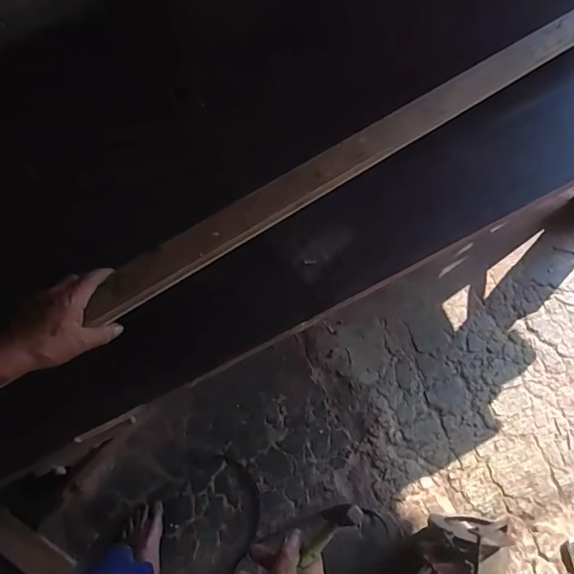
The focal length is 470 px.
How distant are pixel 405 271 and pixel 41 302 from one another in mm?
498

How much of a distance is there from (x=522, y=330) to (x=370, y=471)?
0.648m

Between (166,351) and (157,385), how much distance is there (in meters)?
0.049

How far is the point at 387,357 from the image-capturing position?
1.379 m

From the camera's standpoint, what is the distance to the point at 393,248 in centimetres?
72.5

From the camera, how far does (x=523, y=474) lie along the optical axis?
1209 millimetres

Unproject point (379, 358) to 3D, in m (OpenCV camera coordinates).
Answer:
(0.277, 0.216, 1.375)

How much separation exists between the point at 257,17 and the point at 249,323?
30.57 inches

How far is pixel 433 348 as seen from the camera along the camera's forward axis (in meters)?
1.385

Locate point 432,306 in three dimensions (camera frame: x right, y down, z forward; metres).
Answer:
(0.458, 0.062, 1.439)

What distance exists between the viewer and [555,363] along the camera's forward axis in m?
1.347

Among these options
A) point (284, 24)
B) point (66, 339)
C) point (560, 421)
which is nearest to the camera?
point (66, 339)

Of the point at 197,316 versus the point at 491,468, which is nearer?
the point at 197,316

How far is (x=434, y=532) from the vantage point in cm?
116.4

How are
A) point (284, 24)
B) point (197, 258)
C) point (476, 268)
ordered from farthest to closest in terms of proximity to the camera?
point (476, 268)
point (284, 24)
point (197, 258)

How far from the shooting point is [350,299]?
2.337ft

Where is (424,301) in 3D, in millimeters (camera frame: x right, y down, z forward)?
(434, 47, 1449)

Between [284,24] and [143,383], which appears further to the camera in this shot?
[284,24]

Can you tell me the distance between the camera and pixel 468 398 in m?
1.310

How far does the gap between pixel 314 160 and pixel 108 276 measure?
32.9cm

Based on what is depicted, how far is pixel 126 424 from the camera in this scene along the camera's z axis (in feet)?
3.623

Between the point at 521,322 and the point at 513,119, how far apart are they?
0.816 meters

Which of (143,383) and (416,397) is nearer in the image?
(143,383)
